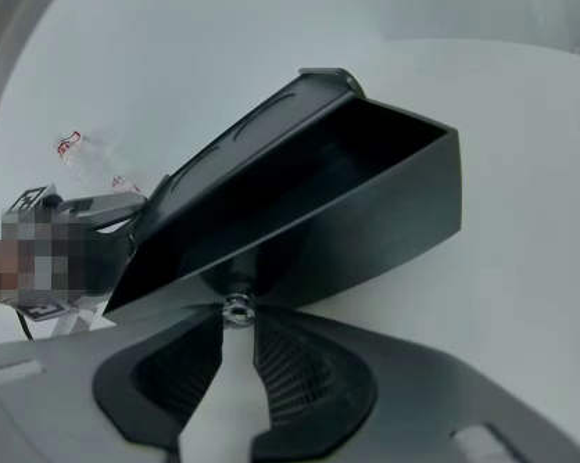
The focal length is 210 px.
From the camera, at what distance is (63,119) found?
0.828ft

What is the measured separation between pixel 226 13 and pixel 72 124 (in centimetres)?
41.5

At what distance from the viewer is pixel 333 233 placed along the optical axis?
0.350 ft

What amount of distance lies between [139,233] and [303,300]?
0.159 metres

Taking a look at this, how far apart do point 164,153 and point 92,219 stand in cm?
29.7

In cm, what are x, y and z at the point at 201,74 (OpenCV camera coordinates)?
(-15.8, -30.6, 31.2)

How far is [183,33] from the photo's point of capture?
251 millimetres

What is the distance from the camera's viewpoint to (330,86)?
14.3cm

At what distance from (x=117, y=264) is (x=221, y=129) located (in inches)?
13.40

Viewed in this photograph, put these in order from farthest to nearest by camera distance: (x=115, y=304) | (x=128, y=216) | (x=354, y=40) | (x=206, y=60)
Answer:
(x=354, y=40) > (x=206, y=60) > (x=128, y=216) > (x=115, y=304)

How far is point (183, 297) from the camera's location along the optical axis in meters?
0.115

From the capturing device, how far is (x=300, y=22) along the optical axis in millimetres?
297

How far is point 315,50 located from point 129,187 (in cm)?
50.8

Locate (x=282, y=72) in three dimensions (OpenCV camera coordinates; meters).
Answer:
(-0.001, -0.316, 0.355)

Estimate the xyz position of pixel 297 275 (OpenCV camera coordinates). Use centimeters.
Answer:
(0.5, 2.4, 11.9)

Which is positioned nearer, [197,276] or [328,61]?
[197,276]

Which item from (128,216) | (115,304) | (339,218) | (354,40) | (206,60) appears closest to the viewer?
(339,218)

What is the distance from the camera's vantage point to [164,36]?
9.51 inches

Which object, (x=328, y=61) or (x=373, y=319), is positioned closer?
(x=373, y=319)

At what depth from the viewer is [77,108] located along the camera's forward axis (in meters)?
0.254

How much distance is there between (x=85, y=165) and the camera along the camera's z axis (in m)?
0.308

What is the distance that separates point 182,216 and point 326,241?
4.61 inches

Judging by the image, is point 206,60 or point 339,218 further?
point 206,60
